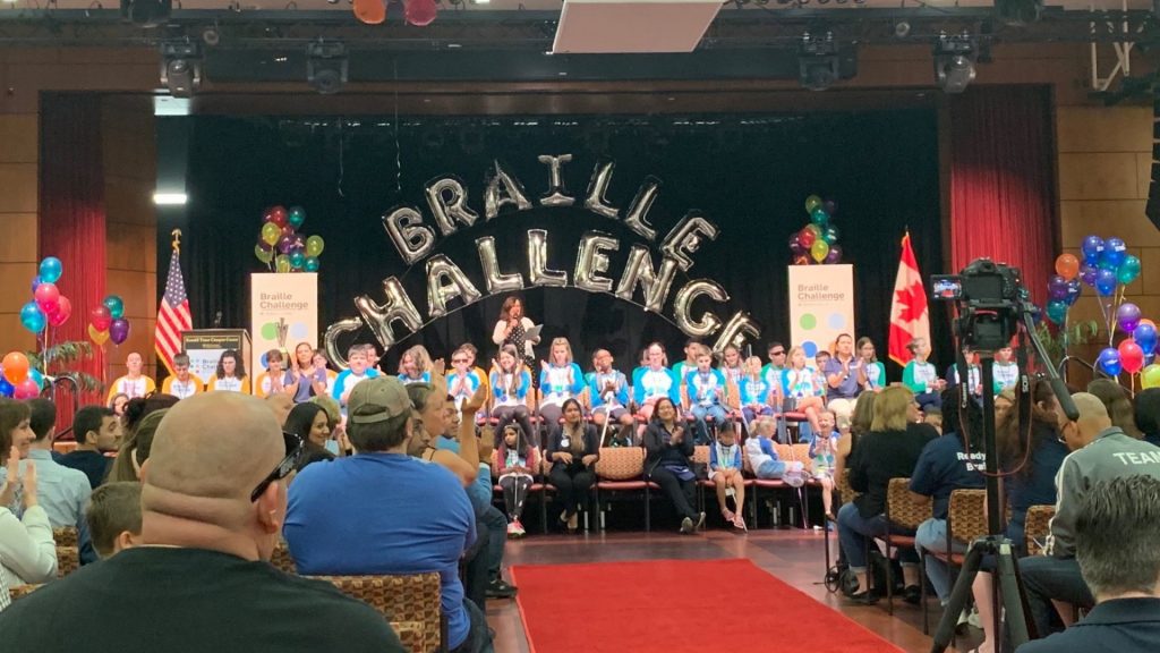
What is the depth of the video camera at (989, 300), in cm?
381.8
